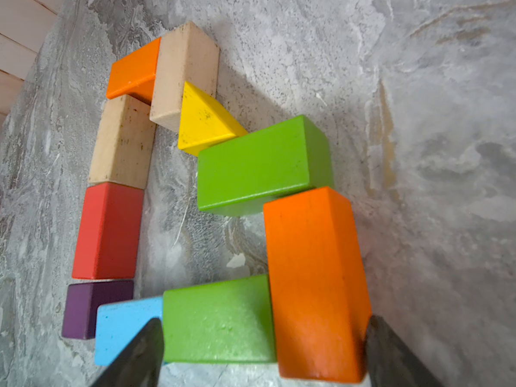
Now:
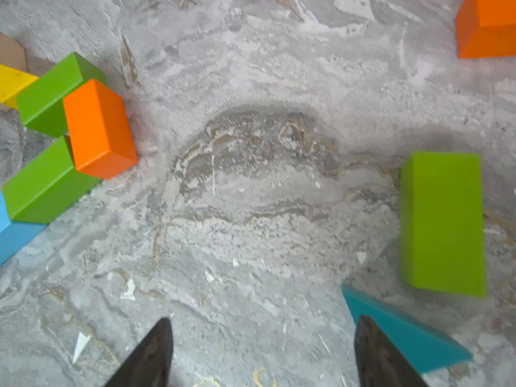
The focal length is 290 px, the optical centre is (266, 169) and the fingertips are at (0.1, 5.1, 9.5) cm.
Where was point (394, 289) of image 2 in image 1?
out of view
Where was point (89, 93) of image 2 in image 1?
[316, 219]
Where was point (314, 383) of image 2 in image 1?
out of view
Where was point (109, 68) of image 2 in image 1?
[339, 135]
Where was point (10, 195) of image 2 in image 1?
[168, 313]
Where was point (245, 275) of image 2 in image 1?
out of view
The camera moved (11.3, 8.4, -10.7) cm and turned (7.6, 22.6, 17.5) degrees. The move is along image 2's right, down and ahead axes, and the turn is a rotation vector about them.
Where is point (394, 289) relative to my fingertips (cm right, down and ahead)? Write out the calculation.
Same point in image 1: out of view, so can't triangulate
Estimated depth ≈ 15.8 cm
Right of the camera ≈ 7.0 cm
Down from the camera ≈ 6.1 cm
From the fingertips = (right, down, depth) - fingertips = (7.0, 6.1, 15.8) - (0.1, 5.1, 9.5) = (6.9, 1.0, 6.3) cm
Between the fingers? no
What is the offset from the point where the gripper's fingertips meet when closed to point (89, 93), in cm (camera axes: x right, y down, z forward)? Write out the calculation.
Same point in image 1: (316, 219)
Lens distortion: small
Corrected for the turn = (316, 219) rotated by (-7.6, -22.6, -17.5) degrees = (221, 259)
Parallax in y = 259 - 93 = 166 px
Pixels from centre = 259 - 169 = 90 px
Depth = (focal length × move down - pixels from centre × move ahead) / parallax = (290 × 8.4 - 90 × (-10.7)) / 166 = (2436 - (-963)) / 166 = 3399 / 166 = 20.5 cm
Right of the camera ≈ -12.5 cm
Down from the camera ≈ -5.0 cm
From the fingertips = (right, down, depth) - fingertips = (-12.5, -5.0, 20.5) - (0.1, 5.1, 9.5) = (-12.6, -10.1, 11.0) cm
Between the fingers? no
